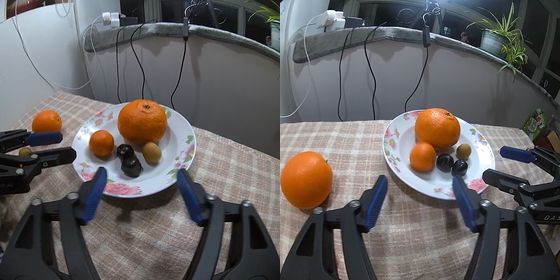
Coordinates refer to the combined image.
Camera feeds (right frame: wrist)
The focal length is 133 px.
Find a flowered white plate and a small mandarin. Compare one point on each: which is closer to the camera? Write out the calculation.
Flowered white plate: pixel (401, 133), depth: about 20.8 cm
Small mandarin: pixel (422, 157), depth: about 16.6 cm
Comparison: 16.6 < 20.8
Closer: small mandarin
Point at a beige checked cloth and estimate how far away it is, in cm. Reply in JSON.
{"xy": [347, 146], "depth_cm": 19.2}
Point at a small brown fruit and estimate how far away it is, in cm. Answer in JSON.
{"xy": [463, 151], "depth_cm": 20.3}
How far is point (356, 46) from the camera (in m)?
0.260
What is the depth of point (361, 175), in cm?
16.6
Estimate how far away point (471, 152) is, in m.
0.219
